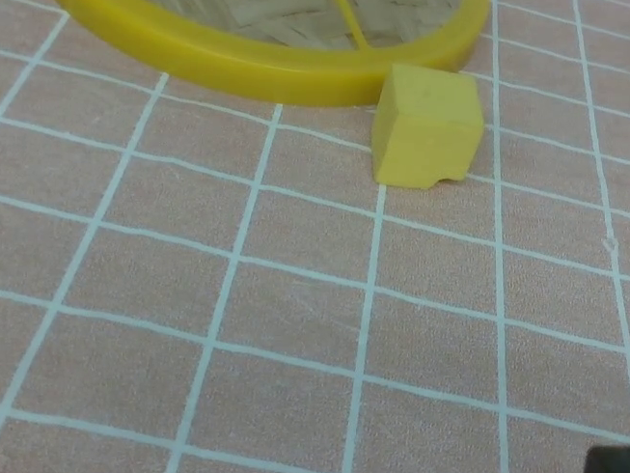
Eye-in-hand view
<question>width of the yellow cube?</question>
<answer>4.2 cm.</answer>
